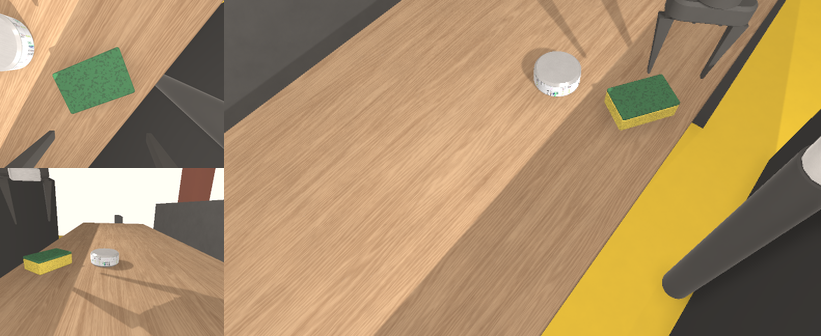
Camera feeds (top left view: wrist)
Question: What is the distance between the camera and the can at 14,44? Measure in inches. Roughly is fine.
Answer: approx. 7 inches

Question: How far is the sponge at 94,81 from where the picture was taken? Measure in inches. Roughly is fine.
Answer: approx. 7 inches

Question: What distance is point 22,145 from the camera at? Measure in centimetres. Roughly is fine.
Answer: approx. 26 centimetres

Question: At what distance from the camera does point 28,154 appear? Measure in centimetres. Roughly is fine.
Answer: approx. 8 centimetres

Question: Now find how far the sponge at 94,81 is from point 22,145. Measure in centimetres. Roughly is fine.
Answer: approx. 23 centimetres

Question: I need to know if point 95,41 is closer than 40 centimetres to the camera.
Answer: yes

